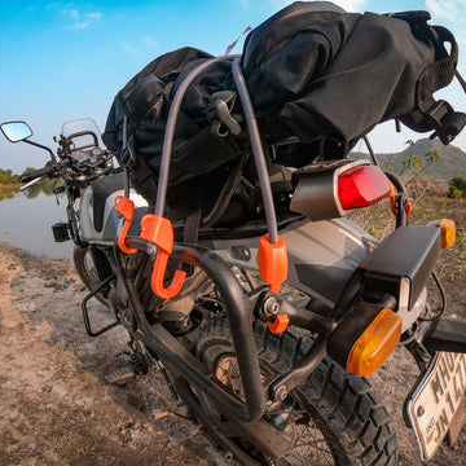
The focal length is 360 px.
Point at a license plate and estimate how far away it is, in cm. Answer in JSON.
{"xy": [438, 399], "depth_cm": 36.4}
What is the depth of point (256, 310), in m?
0.28
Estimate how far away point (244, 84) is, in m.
0.27
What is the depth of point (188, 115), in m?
0.30
